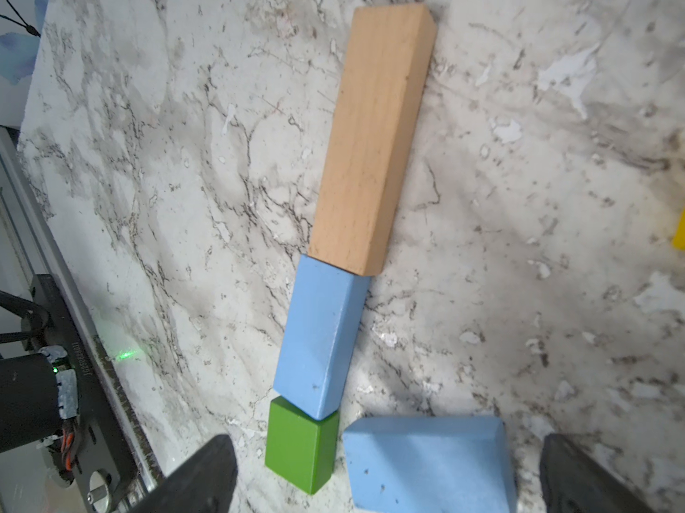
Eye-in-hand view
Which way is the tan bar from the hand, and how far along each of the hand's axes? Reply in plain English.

It needs 4 millimetres left, 78 millimetres up and 62 millimetres forward.

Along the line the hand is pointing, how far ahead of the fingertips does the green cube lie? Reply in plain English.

It's 28 millimetres.

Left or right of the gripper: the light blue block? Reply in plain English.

For the light blue block, it's left.

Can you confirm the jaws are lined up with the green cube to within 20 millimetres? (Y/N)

N

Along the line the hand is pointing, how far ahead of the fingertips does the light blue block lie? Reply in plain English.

43 millimetres along the approach axis.

